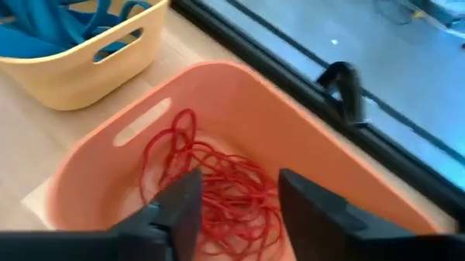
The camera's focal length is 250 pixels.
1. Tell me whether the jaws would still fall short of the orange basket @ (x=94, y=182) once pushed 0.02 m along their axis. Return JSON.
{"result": true}
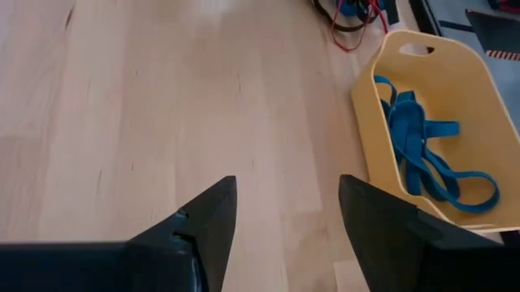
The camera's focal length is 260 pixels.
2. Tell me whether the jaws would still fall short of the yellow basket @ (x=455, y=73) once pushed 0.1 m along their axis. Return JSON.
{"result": true}
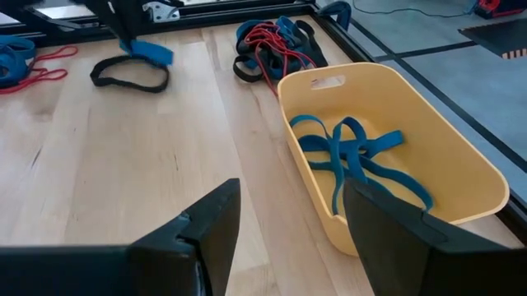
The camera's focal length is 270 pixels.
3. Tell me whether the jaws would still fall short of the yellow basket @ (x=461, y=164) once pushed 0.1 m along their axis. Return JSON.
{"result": true}
